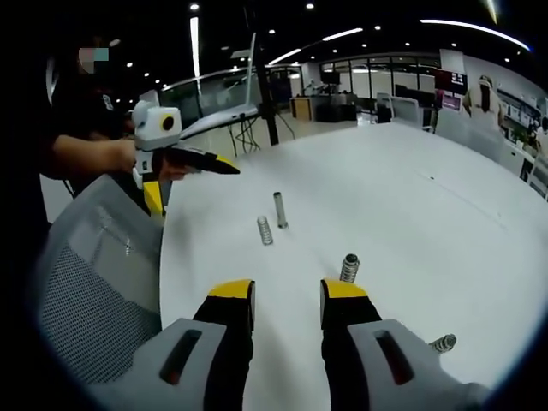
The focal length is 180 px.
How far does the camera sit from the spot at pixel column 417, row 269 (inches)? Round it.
7 inches
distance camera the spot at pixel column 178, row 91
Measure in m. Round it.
4.30 meters
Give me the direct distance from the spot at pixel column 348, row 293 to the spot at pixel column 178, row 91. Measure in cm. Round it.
645 centimeters
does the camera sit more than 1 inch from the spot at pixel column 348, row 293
Yes
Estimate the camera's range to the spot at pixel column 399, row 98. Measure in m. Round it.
1.72 meters
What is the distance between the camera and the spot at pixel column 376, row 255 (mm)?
202 millimeters
